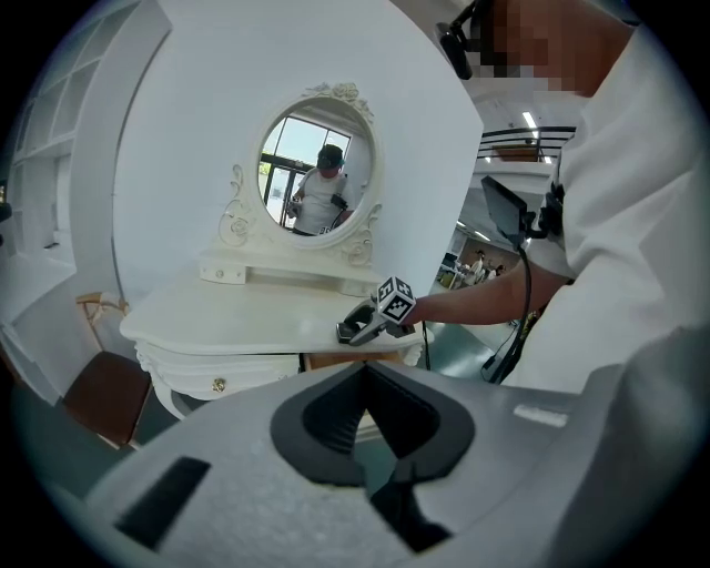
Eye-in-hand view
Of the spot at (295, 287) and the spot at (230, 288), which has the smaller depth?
The spot at (230, 288).
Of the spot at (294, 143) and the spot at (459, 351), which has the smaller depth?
The spot at (294, 143).
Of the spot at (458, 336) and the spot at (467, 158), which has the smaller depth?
The spot at (467, 158).
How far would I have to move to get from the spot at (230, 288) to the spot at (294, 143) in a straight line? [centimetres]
60.6 centimetres.
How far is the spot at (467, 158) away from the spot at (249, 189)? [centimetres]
125.2 centimetres.
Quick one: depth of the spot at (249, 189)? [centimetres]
50.4 centimetres.
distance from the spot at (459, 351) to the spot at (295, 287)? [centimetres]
228.6 centimetres.
